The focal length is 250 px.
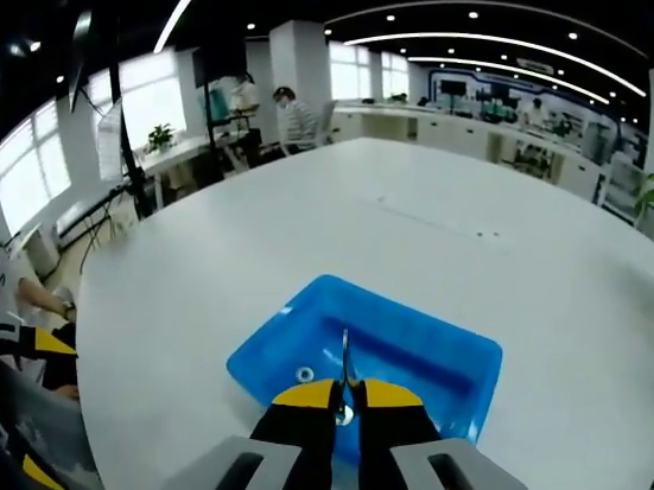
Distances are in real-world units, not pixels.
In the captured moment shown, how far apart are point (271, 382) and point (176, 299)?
19.1 cm

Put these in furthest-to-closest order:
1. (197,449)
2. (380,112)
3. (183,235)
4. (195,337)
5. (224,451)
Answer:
(380,112), (183,235), (195,337), (197,449), (224,451)

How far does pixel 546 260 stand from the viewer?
0.28 meters

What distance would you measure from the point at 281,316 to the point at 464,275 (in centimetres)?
22.5

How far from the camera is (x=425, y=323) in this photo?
173 millimetres

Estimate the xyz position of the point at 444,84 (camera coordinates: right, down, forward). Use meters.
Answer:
(2.282, -3.306, 3.923)

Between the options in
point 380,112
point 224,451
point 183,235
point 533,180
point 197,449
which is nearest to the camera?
point 224,451

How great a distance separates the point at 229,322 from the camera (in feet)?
0.83

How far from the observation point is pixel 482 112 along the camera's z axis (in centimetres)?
381.3

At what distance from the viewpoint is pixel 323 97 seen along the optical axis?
3.76 m

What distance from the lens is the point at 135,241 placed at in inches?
17.76

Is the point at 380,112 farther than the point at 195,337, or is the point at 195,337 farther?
the point at 380,112

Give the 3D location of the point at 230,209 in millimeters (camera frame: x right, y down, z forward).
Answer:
(-206, -77, 508)

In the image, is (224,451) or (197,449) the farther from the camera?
(197,449)

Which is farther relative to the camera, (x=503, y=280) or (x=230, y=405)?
(x=503, y=280)

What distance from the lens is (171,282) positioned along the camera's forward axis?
1.041ft

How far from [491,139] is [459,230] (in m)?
2.39

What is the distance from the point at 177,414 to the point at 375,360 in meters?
0.19

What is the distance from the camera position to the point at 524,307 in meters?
0.22

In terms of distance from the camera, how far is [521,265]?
280 mm

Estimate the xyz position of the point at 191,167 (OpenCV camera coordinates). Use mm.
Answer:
(-1458, -840, 2335)

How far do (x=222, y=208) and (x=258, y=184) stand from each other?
0.14 m

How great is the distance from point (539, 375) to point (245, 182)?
0.73 m
